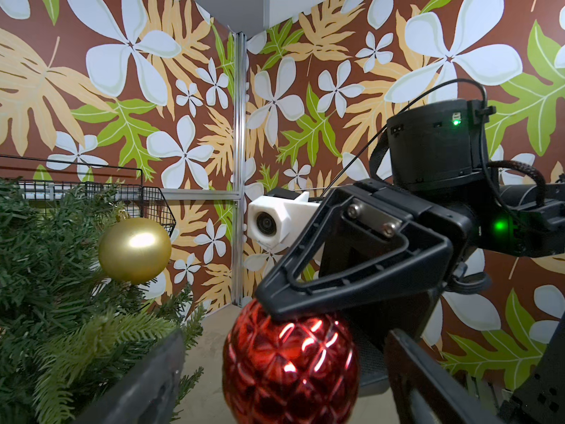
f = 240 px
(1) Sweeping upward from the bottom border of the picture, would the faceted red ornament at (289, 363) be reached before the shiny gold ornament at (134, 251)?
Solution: Yes
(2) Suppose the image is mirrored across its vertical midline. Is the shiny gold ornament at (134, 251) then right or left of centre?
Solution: Right
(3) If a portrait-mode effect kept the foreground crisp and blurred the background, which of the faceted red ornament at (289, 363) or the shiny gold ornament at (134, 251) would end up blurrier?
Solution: The shiny gold ornament
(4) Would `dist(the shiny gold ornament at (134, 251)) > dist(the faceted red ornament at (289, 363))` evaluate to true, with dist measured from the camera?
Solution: Yes
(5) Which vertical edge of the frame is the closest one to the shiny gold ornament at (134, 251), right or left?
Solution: Left
